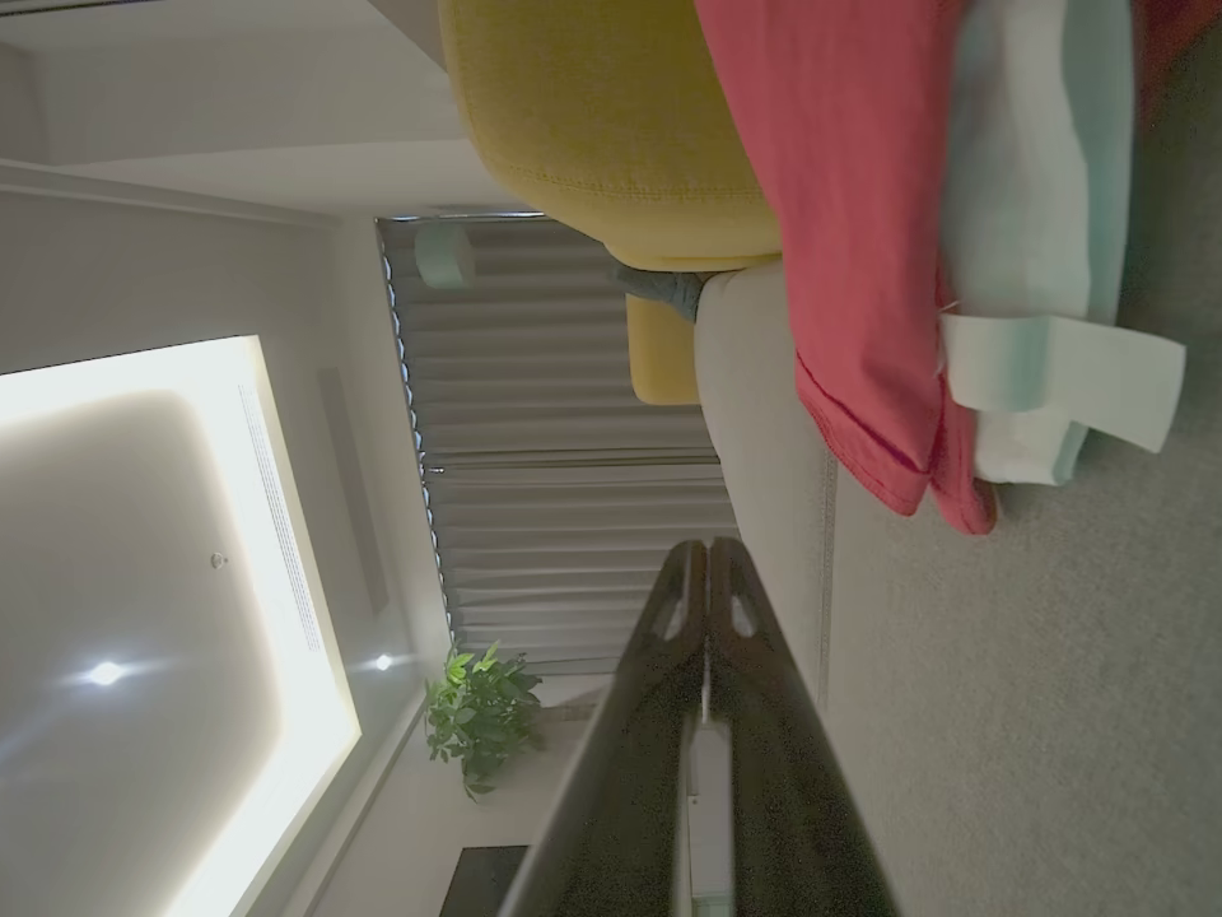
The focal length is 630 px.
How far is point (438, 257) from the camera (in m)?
3.08
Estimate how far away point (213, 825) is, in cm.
260.2
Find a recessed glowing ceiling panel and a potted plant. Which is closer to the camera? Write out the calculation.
Recessed glowing ceiling panel: pixel (103, 547), depth ≈ 215.1 cm
Potted plant: pixel (474, 712), depth ≈ 352.4 cm
Depths: 215.1 < 352.4
Closer: recessed glowing ceiling panel
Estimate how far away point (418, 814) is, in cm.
332.5
